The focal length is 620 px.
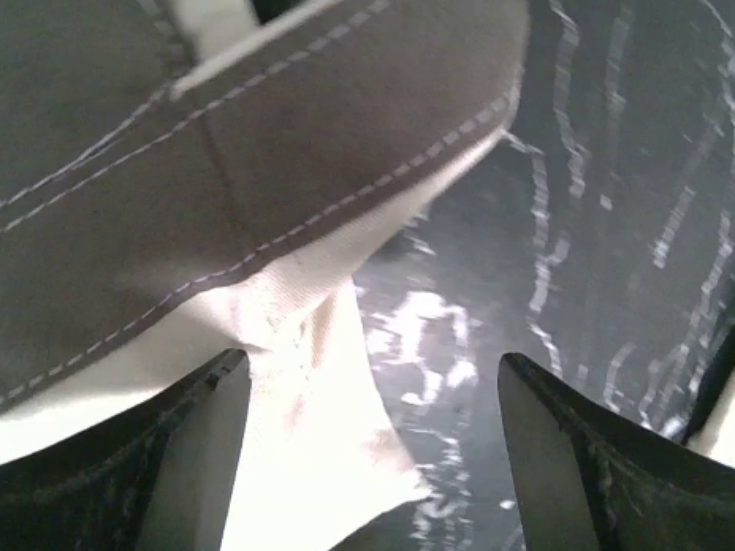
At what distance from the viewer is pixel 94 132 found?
11.1cm

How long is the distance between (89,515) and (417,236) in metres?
0.107

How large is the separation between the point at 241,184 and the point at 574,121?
9.2cm

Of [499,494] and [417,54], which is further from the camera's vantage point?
[499,494]

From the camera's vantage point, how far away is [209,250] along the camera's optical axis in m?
0.125

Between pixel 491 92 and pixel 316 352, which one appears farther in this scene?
pixel 316 352

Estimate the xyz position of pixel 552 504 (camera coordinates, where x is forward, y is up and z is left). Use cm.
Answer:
(10.2, -3.8, -3.1)

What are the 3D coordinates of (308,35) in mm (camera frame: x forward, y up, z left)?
(114, 44, 11)

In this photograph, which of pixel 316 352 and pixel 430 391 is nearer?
pixel 316 352

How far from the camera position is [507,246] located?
17.3 centimetres

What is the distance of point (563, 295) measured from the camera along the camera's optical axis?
192mm

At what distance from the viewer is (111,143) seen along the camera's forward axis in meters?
0.113

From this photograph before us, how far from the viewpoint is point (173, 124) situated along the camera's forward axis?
0.376ft

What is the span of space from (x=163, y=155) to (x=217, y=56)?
21mm

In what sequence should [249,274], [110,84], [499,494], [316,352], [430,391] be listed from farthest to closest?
[499,494] → [430,391] → [316,352] → [249,274] → [110,84]

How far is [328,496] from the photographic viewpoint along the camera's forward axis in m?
0.177

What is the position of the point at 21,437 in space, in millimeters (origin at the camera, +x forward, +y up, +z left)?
(129, -34, 72)

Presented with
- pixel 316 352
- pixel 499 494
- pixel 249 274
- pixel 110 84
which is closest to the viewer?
pixel 110 84

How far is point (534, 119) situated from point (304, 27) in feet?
0.229

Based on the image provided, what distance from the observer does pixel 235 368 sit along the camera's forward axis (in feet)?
0.439

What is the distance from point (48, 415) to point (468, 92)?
109 millimetres

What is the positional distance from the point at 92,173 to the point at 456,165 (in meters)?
0.073

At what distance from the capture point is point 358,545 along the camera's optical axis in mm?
204
